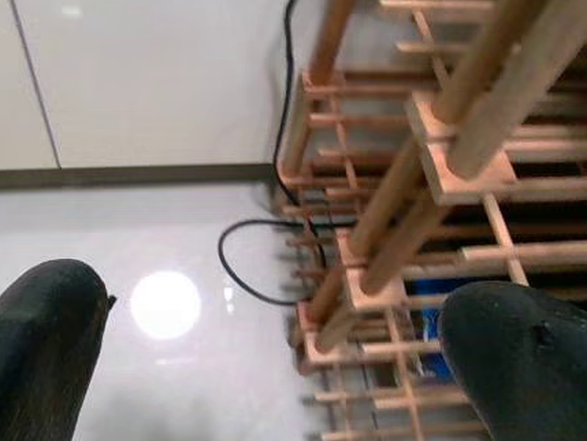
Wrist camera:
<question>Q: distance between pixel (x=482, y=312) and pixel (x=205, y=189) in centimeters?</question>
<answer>77.8</answer>
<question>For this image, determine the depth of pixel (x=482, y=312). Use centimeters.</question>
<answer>9.4</answer>
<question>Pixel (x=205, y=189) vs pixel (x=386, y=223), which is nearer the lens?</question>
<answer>pixel (x=386, y=223)</answer>
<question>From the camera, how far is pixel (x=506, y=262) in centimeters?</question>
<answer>35.6</answer>
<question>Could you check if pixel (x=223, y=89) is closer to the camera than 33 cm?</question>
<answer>no</answer>
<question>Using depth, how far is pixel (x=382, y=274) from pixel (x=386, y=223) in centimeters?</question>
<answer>4.5</answer>
